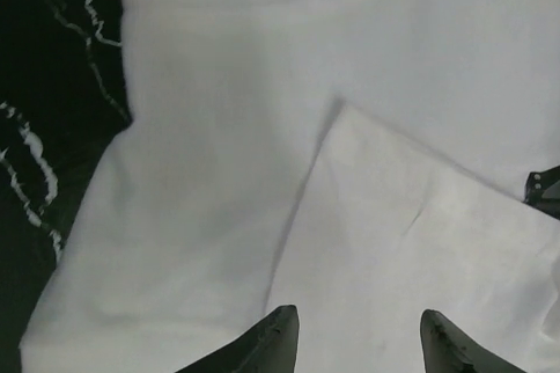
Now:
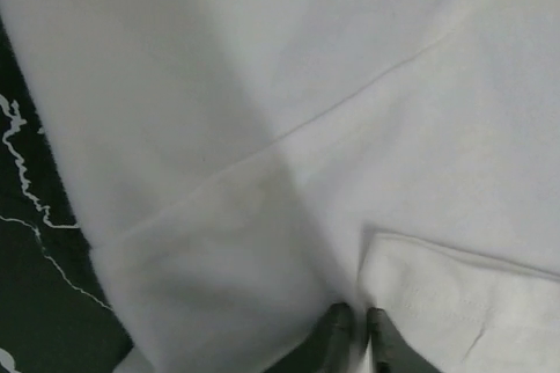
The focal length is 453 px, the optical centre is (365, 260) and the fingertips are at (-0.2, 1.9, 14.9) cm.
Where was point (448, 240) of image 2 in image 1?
[400, 126]
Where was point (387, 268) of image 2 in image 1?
[350, 136]
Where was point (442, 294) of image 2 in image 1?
[391, 172]
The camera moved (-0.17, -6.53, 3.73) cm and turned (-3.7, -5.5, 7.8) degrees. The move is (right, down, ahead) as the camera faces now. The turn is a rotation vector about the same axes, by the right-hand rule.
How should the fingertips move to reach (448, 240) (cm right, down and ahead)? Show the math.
Same point in image 1: (400, 126)
Lens distortion: small
Corrected for the turn = (400, 126) rotated by (3.7, 5.5, -7.8) degrees = (424, 85)
Parallax in y = 85 − 240 = -155 px
Pixels from centre = 85 − 260 = -175 px
Depth = (focal length × move down − pixels from centre × move ahead) / parallax = (453 × (-6.53) − (-175) × 3.73) / (-155) = (-2958.09 − (-652.75)) / (-155) = -2305.34 / (-155) = 14.9 cm
Right of the camera = (x − centre x) × depth / focal length = (448 − 365) × 14.9 / 453 = 2.7 cm
Down from the camera = (y − centre y) × depth / focal length = (240 − 260) × 14.9 / 453 = -0.7 cm
From the fingertips = (right, down, depth) − fingertips = (2.7, -0.7, 14.9) − (-0.2, 1.9, 14.9) = (2.9, -2.6, 0.0) cm
Would closing now pinch that exact spot? no
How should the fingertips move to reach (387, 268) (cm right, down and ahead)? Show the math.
Same point in image 1: (350, 136)
Lens distortion: small
Corrected for the turn = (350, 136) rotated by (3.7, 5.5, -7.8) degrees = (374, 104)
Parallax in y = 104 − 268 = -164 px
Pixels from centre = 104 − 260 = -156 px
Depth = (focal length × move down − pixels from centre × move ahead) / parallax = (453 × (-6.53) − (-156) × 3.73) / (-164) = (-2958.09 − (-581.88)) / (-164) = -2376.21 / (-164) = 14.5 cm
Right of the camera = (x − centre x) × depth / focal length = (387 − 365) × 14.5 / 453 = 0.7 cm
Down from the camera = (y − centre y) × depth / focal length = (268 − 260) × 14.5 / 453 = 0.3 cm
From the fingertips = (right, down, depth) − fingertips = (0.7, 0.3, 14.5) − (-0.2, 1.9, 14.9) = (0.9, -1.6, -0.4) cm
Would closing now pinch that exact spot? maybe
